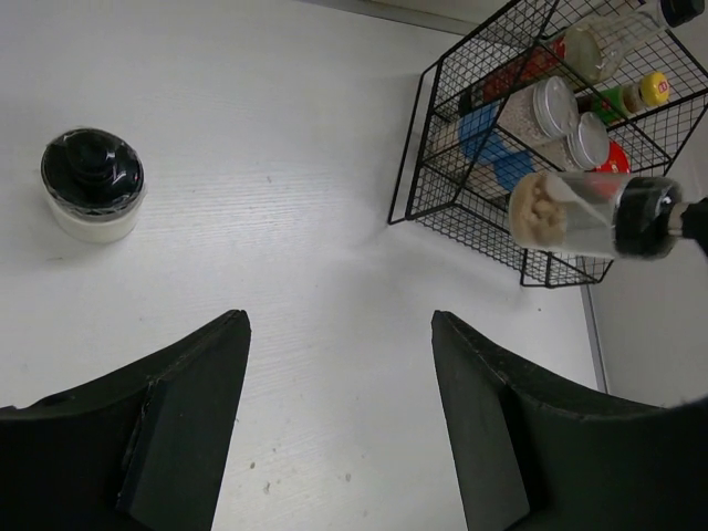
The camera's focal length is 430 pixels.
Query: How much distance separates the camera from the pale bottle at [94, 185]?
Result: approx. 27.1cm
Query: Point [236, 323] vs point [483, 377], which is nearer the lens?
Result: point [483, 377]
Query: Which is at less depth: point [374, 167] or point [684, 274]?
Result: point [374, 167]
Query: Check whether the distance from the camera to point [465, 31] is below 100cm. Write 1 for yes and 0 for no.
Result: 1
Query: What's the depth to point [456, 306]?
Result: approx. 56.0cm
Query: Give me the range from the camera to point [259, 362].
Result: approx. 42.4cm
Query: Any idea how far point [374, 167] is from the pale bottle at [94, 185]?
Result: approx. 31.7cm
